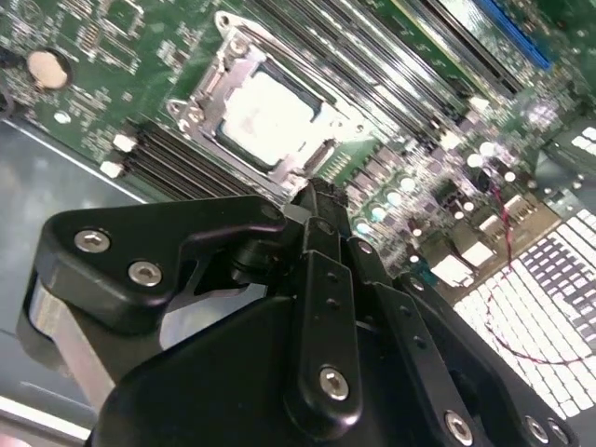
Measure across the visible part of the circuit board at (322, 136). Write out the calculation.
Real span ≈ 30.5 cm
Opposite edges: (52, 136), (552, 136)
Apparent span = 552 - 52 = 500 px
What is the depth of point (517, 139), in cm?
22.0
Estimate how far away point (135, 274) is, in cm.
6.8
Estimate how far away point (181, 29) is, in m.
0.19
